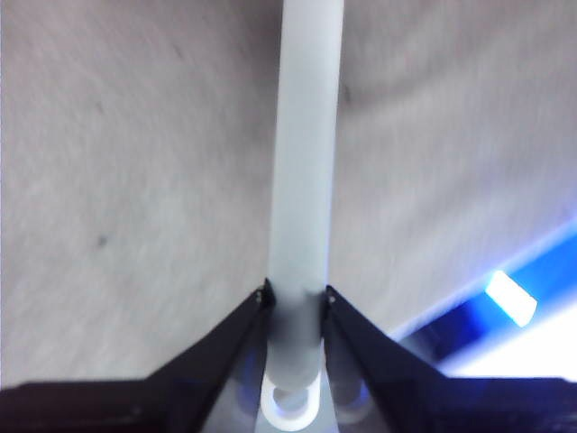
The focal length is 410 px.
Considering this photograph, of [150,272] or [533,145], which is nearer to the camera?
[533,145]

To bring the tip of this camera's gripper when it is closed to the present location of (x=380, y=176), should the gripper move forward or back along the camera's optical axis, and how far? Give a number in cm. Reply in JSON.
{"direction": "forward", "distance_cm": 14.2}

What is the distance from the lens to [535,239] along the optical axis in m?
0.26

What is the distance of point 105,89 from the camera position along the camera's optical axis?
306mm

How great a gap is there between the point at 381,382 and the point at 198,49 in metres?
0.27

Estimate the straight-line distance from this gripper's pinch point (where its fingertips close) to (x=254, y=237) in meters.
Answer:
0.16

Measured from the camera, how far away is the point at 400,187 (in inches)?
10.74

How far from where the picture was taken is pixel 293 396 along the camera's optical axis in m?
0.13

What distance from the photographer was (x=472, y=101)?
26.1 centimetres

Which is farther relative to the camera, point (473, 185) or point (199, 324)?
point (199, 324)

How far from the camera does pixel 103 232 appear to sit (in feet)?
1.03

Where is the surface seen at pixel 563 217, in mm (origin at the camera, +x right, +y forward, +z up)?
(168, 258, 0)

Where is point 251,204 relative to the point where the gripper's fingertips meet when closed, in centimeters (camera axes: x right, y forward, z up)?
(-3.1, 15.9, 3.6)

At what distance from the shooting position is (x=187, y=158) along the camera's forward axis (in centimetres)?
29.8

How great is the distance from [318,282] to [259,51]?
0.700ft

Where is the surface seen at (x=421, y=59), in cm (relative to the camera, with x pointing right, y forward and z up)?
(8.1, 26.4, 10.1)

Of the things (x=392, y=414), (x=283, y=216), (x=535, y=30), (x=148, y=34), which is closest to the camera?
(x=392, y=414)

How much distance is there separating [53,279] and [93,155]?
10.4 cm

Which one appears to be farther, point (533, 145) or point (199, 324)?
point (199, 324)

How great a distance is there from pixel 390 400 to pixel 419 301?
220mm

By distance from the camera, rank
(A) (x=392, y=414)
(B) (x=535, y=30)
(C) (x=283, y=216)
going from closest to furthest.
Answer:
(A) (x=392, y=414) < (C) (x=283, y=216) < (B) (x=535, y=30)

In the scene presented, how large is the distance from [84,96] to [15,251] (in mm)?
137

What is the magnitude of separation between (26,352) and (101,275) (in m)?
0.10

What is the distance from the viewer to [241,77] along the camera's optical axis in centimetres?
28.6

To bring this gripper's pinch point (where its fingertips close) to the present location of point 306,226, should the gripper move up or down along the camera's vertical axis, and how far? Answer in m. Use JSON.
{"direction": "up", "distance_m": 0.024}

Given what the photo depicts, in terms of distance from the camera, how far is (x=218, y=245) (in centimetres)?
29.9

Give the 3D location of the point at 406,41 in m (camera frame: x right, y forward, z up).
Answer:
(0.071, 0.264, 0.113)
